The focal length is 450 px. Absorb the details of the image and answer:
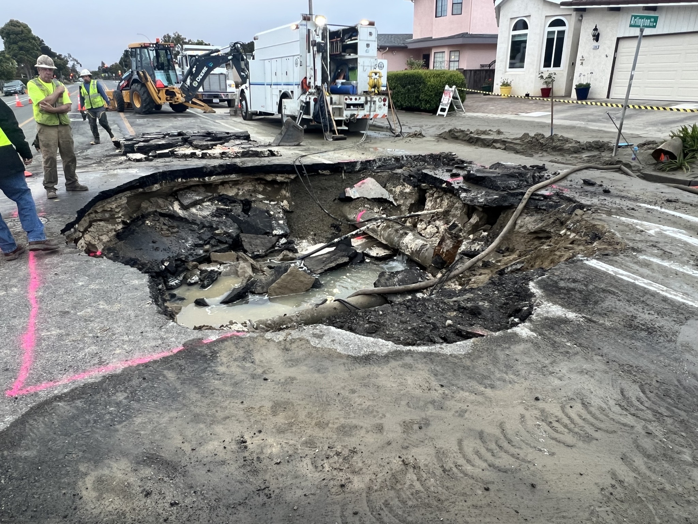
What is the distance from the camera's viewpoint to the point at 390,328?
3.90 m

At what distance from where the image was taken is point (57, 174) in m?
7.77

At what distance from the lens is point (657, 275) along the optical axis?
438cm

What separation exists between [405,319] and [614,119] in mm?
13910

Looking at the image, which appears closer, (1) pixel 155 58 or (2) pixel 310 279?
(2) pixel 310 279

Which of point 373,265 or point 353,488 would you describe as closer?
point 353,488

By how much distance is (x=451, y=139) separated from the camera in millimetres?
13148

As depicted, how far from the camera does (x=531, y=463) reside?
7.70 feet

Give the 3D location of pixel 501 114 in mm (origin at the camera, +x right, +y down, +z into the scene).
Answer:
(6002, -5788, 17516)

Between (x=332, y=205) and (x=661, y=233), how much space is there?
5610mm

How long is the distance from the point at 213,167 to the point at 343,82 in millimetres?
7039

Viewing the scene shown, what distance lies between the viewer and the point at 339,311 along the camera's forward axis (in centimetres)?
472

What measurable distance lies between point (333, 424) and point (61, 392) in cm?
174

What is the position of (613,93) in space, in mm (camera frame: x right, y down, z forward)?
(10577, -6700, 17766)

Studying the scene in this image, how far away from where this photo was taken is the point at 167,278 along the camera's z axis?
668 cm

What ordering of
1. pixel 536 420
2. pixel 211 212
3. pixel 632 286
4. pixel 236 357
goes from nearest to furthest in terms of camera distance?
1. pixel 536 420
2. pixel 236 357
3. pixel 632 286
4. pixel 211 212

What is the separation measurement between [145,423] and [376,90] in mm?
12794

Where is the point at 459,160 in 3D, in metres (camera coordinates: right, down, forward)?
(2.40, -2.21, 9.65)

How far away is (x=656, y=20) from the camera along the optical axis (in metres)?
7.77

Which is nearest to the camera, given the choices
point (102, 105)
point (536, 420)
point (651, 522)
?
point (651, 522)

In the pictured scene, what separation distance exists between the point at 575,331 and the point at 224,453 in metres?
2.73

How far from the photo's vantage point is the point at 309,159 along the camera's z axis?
9.76 meters

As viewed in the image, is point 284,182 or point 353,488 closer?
point 353,488
